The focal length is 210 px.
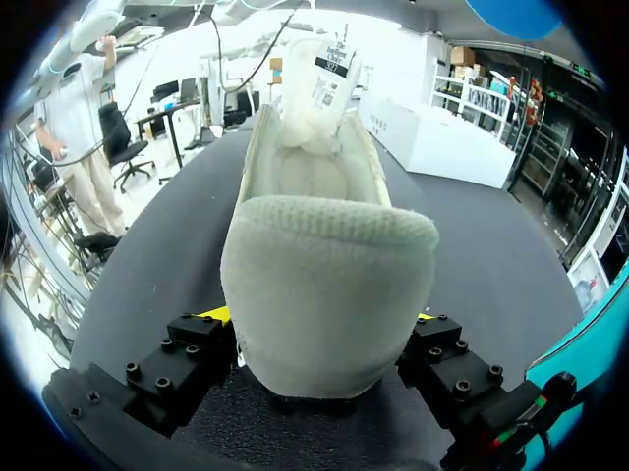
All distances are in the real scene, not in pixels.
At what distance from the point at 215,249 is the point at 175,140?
1.887 m

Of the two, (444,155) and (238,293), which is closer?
(238,293)

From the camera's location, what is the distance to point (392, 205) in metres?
0.241

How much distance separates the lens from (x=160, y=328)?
112mm

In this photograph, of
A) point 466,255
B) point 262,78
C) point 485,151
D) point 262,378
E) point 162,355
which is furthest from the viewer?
point 262,78

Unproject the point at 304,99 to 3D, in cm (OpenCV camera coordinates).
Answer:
(-0.9, -9.7, 13.1)

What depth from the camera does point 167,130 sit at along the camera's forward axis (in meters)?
1.852

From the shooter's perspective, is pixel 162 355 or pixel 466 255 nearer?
pixel 162 355

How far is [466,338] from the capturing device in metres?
0.117

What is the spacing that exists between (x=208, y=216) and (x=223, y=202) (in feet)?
0.092

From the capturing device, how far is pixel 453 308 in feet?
0.454

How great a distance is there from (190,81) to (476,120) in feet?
15.128

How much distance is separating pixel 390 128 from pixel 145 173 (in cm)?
256.4

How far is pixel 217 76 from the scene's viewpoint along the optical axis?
1334mm

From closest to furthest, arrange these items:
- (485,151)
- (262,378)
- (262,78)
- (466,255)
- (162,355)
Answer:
(162,355), (262,378), (466,255), (485,151), (262,78)

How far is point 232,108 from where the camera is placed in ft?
10.946

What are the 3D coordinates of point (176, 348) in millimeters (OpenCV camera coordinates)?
(-55, 46, 58)

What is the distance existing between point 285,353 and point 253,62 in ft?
14.236

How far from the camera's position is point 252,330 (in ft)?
0.206

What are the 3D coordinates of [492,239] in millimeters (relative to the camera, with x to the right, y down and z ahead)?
(238, 12, 206)

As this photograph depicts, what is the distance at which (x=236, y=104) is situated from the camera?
3.327m

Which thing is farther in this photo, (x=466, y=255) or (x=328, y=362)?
(x=466, y=255)

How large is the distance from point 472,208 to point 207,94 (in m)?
2.104
